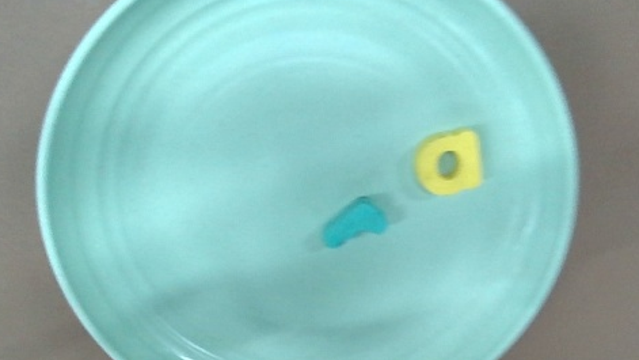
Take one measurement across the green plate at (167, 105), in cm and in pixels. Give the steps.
Physical size ~ 19.3 cm
Opposite edges: (37, 170), (577, 180)
Apparent size = sqrt((577 - 37)**2 + (180 - 170)**2) = 540 px
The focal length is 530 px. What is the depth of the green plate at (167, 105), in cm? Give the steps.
Depth = focal length * physical size / apparent size = 530 * 19.3 / 540 = 18.9 cm
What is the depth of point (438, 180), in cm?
20.8
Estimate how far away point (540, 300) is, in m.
0.213
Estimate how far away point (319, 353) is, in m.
0.239
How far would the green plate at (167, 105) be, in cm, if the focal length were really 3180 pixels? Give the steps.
Depth = focal length * physical size / apparent size = 3180 * 19.3 / 540 = 113.7 cm
